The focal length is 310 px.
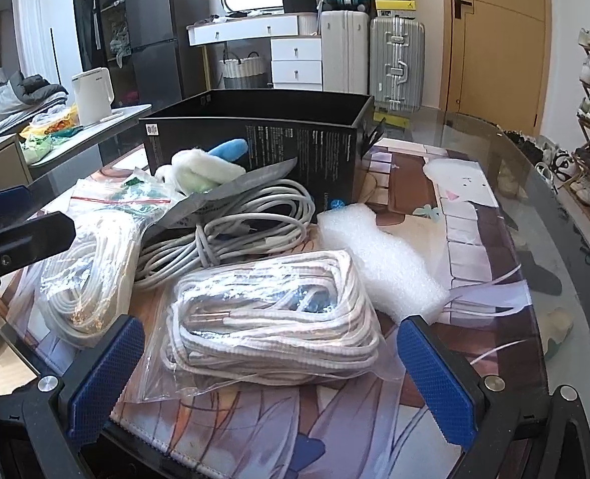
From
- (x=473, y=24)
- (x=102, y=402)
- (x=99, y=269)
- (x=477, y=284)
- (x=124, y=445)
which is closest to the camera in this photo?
(x=102, y=402)

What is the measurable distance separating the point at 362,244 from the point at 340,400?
8.7 centimetres

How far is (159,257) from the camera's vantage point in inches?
6.76

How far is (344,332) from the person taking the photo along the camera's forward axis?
0.377ft

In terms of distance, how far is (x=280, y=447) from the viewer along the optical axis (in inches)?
3.97

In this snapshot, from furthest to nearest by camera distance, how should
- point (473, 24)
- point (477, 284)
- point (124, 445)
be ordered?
point (473, 24)
point (477, 284)
point (124, 445)

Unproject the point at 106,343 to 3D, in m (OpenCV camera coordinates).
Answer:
(-0.058, 0.033, 0.079)

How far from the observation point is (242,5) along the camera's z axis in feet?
6.220

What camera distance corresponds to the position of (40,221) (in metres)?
0.100

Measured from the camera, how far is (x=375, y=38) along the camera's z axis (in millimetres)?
1541

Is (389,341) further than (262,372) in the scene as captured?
Yes

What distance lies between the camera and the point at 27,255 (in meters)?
0.091

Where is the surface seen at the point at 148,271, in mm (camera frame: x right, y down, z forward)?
(-85, 19, 163)

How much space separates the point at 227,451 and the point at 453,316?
132 millimetres

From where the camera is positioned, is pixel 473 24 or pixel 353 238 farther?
pixel 473 24

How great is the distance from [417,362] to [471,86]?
255.4 cm

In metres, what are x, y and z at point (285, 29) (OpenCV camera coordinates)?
(-0.035, -1.364, 1.663)

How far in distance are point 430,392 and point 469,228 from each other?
0.584 ft

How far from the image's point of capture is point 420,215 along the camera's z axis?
0.232m

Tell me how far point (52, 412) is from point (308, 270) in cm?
11.4

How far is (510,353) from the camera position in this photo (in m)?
0.127

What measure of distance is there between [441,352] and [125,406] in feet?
0.422

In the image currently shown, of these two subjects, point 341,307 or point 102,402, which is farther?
point 341,307
